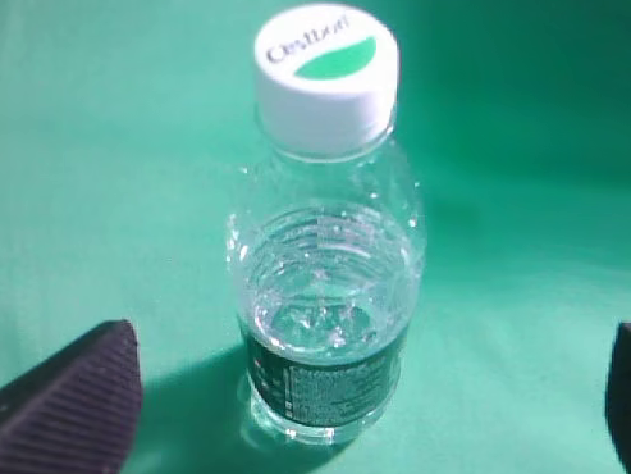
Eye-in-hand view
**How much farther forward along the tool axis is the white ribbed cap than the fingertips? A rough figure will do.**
~3cm

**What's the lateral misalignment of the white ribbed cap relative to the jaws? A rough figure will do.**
1cm to the left

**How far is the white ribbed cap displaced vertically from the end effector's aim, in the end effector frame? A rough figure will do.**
5cm up

